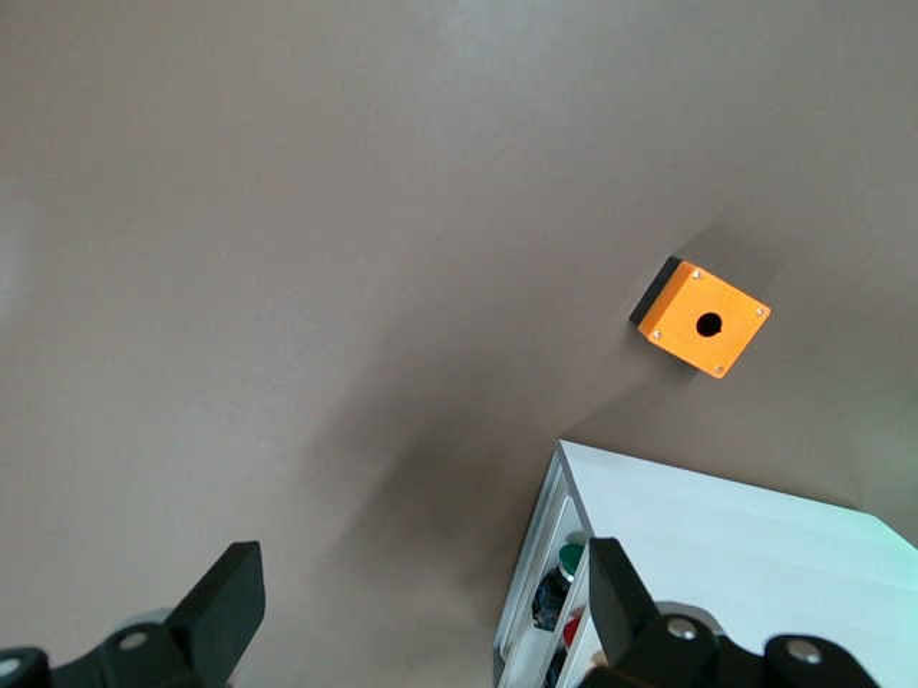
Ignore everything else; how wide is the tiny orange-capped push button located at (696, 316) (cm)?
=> 7.0
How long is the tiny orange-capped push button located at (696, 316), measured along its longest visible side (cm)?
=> 9.8
